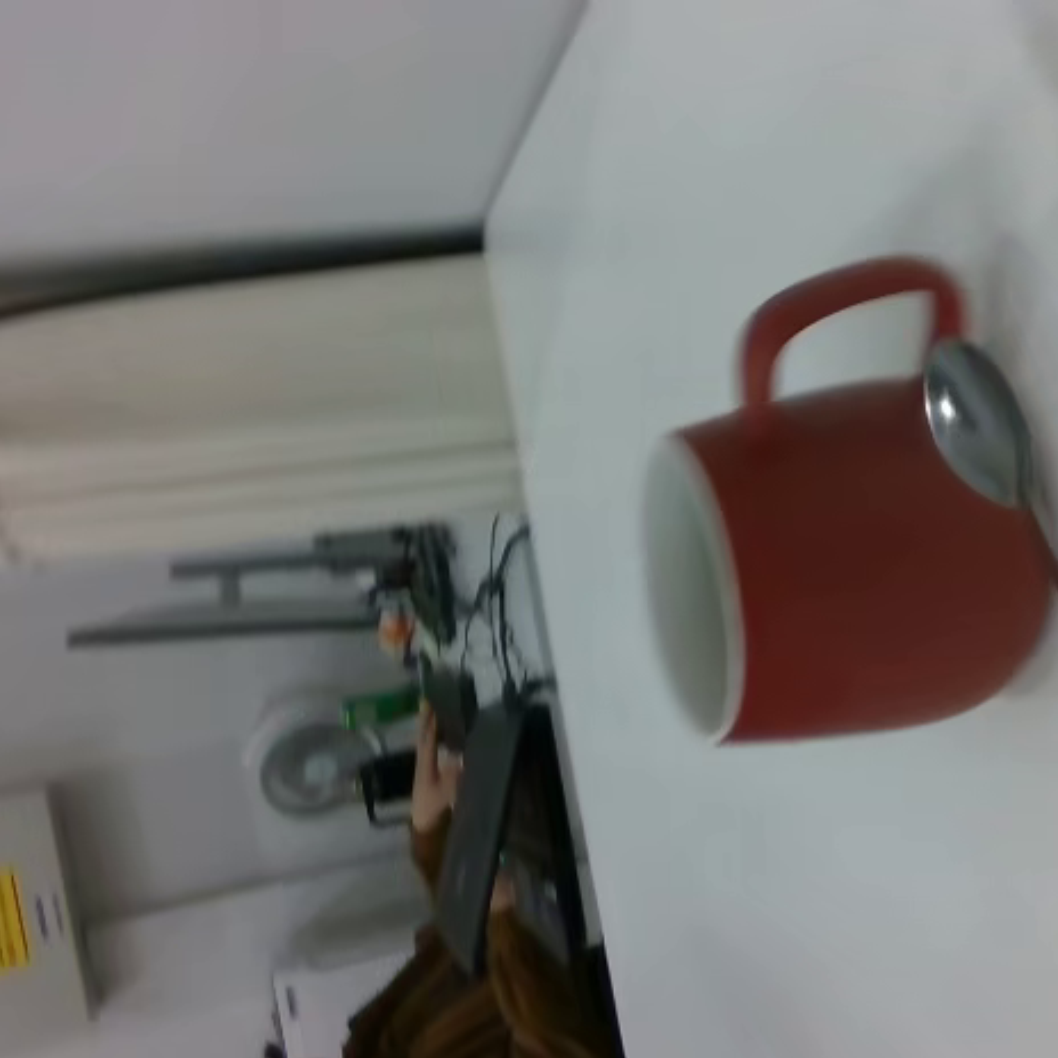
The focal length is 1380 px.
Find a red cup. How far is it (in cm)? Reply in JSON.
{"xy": [840, 591], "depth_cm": 32.0}
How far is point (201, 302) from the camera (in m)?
0.901
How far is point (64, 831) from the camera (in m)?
2.824
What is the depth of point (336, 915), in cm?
295.1
